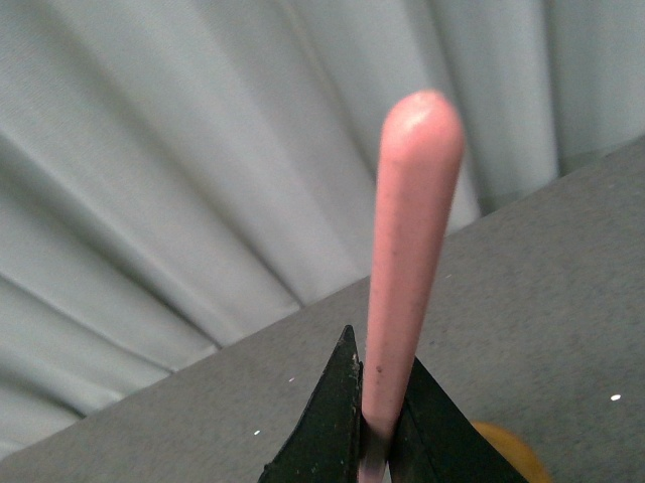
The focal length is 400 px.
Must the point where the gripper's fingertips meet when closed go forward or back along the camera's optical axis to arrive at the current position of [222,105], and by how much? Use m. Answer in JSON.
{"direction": "forward", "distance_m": 0.275}

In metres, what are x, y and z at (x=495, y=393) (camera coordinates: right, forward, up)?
(0.165, 0.382, -0.142)

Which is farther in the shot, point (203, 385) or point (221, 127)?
point (203, 385)

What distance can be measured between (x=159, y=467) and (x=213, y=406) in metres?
0.096

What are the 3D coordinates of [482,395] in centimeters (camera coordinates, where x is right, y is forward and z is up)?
(15.4, 38.7, -14.5)

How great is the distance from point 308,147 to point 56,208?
283mm

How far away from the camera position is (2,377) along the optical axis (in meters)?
0.560

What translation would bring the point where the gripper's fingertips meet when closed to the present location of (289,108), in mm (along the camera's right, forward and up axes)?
(-40, 283, 155)

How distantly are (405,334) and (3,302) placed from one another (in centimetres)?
54.3

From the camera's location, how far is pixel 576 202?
0.475 meters

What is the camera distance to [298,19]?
0.372 m

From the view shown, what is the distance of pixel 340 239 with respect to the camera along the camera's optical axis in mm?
497

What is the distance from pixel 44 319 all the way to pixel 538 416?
546mm

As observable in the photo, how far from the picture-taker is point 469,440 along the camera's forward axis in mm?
63

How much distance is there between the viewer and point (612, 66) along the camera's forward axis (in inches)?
18.14

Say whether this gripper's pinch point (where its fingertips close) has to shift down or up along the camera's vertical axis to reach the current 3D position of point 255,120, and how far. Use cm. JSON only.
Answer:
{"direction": "up", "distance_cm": 14.3}

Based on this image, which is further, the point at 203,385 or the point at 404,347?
the point at 203,385

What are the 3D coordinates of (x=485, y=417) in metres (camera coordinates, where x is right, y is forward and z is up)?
(0.152, 0.373, -0.160)

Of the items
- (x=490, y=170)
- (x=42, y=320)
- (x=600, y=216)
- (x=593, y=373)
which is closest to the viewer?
(x=593, y=373)

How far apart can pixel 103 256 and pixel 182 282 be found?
0.324ft

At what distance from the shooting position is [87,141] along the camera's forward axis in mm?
355

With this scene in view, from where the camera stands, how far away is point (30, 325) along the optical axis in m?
0.480

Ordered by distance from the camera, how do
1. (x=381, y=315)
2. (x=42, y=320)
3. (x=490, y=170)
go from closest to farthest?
1. (x=381, y=315)
2. (x=42, y=320)
3. (x=490, y=170)

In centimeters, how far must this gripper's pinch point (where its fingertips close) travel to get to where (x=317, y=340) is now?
42.9

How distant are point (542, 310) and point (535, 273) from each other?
0.048 meters

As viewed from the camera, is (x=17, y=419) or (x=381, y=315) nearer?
(x=381, y=315)

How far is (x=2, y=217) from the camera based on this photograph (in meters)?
0.388
